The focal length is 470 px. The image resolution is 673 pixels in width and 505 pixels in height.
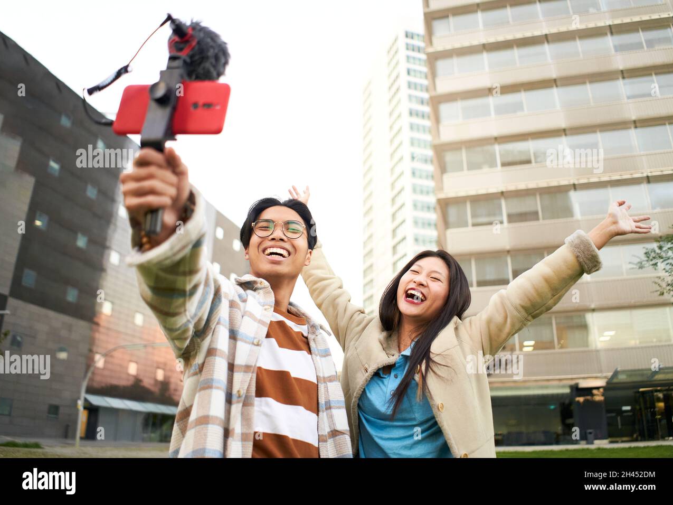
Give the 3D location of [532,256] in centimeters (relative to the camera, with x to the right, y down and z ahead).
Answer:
(873, 20, 2091)

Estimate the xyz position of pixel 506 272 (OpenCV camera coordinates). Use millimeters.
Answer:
(7514, 900, 20789)

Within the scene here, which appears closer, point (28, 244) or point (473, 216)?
point (473, 216)

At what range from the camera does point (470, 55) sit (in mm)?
23841

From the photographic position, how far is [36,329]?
3013 cm

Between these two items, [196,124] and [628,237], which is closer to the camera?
[196,124]

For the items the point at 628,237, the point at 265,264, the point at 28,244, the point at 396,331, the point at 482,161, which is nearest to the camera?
the point at 265,264

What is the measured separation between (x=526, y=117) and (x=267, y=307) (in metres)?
23.1

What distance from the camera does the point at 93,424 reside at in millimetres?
34843

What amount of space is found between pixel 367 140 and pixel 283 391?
75455 mm

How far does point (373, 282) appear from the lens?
6891cm

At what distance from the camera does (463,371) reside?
229 cm

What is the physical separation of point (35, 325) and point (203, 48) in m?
34.8

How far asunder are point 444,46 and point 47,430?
107 feet

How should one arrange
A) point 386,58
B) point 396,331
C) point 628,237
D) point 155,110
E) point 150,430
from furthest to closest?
point 386,58, point 150,430, point 628,237, point 396,331, point 155,110

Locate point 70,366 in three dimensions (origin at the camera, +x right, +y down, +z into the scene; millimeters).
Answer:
(-18213, 7830, 32376)

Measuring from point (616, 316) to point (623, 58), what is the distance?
11.5 m

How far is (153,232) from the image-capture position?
3.51 ft

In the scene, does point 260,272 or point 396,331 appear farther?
point 396,331

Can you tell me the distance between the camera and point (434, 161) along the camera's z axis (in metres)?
23.6

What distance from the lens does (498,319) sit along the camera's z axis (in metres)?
2.36

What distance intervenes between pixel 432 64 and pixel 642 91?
9655 millimetres

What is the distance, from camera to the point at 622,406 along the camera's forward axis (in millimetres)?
18768
